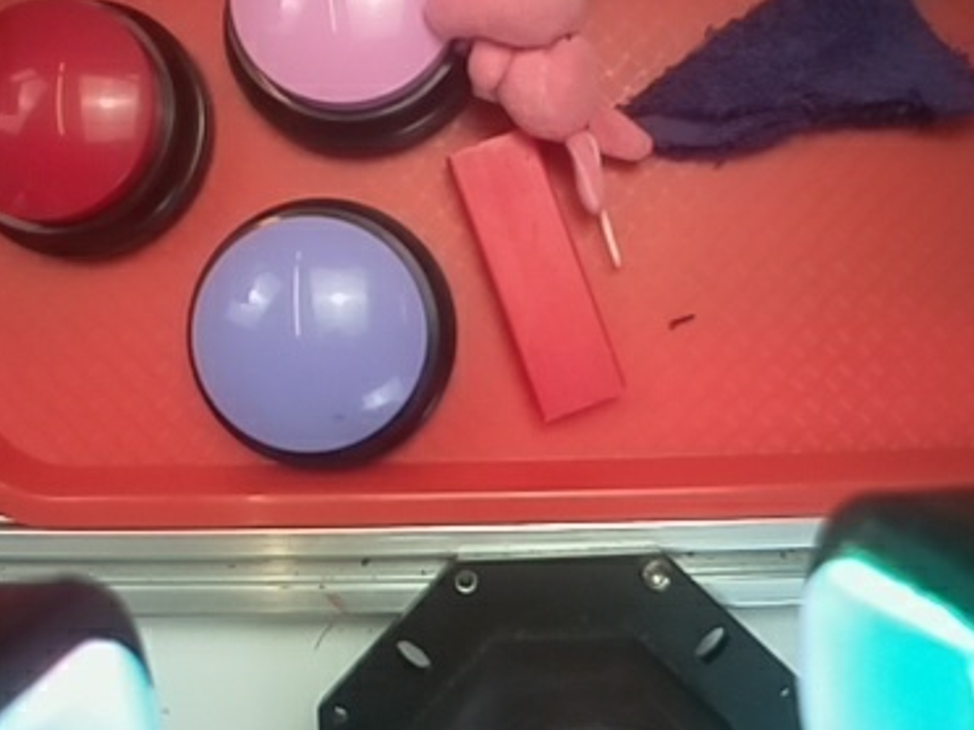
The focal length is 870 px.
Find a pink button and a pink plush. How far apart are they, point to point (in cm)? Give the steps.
Pink button: at (344, 3), depth ≈ 25.5 cm
Pink plush: at (535, 51), depth ≈ 25.2 cm
Gap in the image plane ≈ 5.9 cm
Depth gap = 25.5 − 25.2 = 0.3 cm
Distance = √(gap in the image plane² + depth gap²) = √(5.9² + 0.3²) = 5.9 cm
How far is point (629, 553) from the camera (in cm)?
26.6
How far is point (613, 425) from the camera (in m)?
0.28
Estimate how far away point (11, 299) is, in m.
0.28
